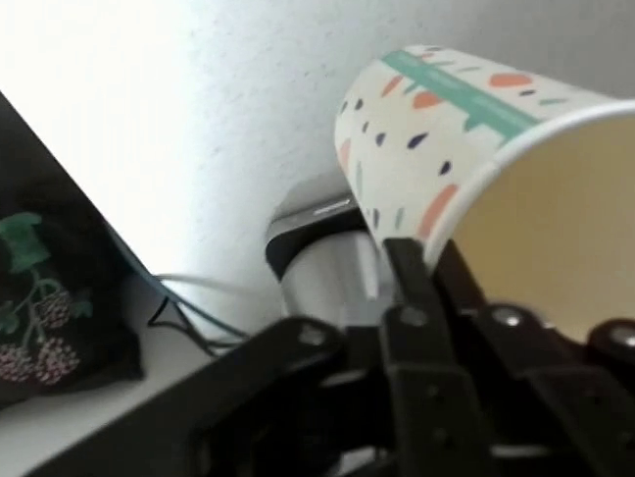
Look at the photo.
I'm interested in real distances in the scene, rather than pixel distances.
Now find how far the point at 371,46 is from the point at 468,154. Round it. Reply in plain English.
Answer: 52 cm
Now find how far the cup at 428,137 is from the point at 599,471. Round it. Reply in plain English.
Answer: 11 cm
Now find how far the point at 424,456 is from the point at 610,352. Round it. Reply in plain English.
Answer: 5 cm
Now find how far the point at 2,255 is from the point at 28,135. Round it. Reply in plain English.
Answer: 20 cm
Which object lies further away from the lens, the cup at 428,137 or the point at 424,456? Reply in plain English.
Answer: The cup at 428,137.
